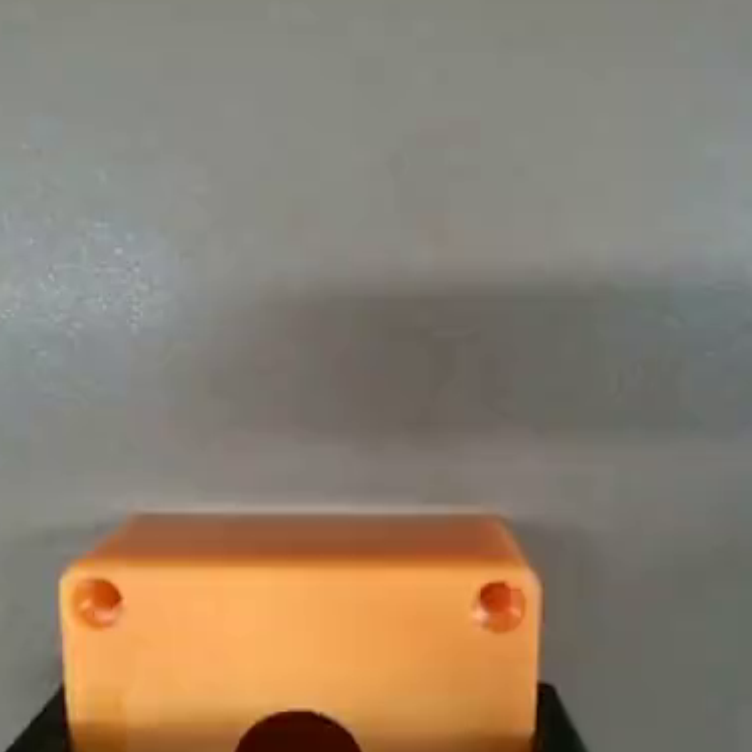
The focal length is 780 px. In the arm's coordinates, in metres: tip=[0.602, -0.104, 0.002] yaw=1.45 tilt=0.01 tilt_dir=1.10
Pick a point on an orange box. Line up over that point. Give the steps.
Orange box: pixel (300, 690)
Where the gripper would land: (314, 702)
Offset right in the image ≈ 0.000 m
Offset up in the image ≈ 0.017 m
Image right, in the arm's axes = (cos(yaw), sin(yaw)) = (cos(1.45), sin(1.45)) = (0.121, 0.993)
Image up, in the arm's axes = (-sin(yaw), cos(yaw)) = (-0.993, 0.121)
Move = offset right × image right + offset up × image up = 0.000 × (0.121, 0.993) + 0.017 × (-0.993, 0.121) = (-0.017, 0.002) m
New position = tip + move = (0.602, -0.104) + (-0.017, 0.002) = (0.585, -0.102) m
Distance to move = √((-0.017)² + 0.002²) = 0.017 m
Already lined up (within 0.02 m)? 0.017 < 0.02, so yes
